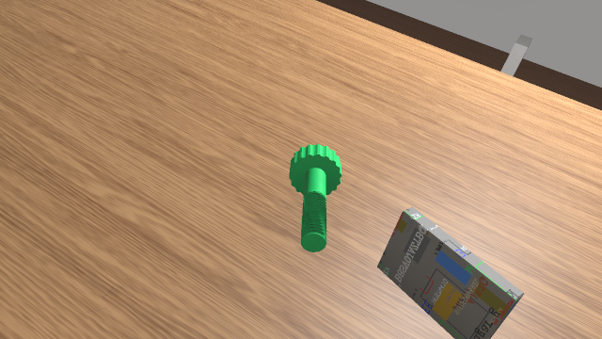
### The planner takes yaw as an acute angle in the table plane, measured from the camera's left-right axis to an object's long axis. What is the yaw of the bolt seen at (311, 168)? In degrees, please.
88

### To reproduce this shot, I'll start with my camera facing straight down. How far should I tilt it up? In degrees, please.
57

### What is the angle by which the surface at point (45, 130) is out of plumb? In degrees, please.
90

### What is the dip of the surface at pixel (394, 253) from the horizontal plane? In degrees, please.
90

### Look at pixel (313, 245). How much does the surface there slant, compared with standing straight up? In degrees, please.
0

